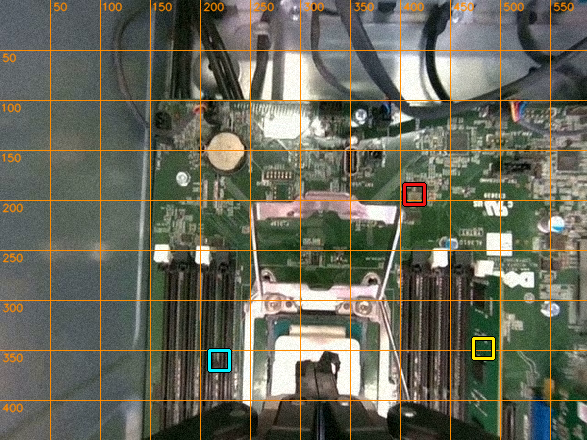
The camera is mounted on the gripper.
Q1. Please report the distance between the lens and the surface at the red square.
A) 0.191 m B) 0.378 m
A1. A) 0.191 m

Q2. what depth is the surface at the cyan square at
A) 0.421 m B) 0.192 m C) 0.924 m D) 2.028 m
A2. B) 0.192 m

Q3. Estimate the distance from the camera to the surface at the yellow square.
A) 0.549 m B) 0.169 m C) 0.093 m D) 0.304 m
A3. B) 0.169 m

